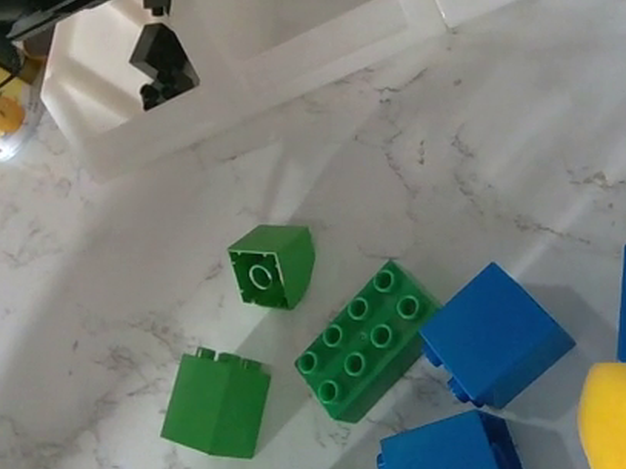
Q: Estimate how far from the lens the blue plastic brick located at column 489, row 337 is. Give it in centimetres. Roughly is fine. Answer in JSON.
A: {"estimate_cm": 21}
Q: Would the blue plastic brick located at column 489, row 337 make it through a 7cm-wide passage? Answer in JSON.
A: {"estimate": true}
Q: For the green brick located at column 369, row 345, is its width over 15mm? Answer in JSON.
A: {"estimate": true}
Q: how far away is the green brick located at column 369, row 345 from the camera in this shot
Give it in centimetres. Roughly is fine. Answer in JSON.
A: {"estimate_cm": 25}
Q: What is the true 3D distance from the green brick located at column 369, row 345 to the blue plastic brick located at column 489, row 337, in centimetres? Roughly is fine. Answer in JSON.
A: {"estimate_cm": 6}
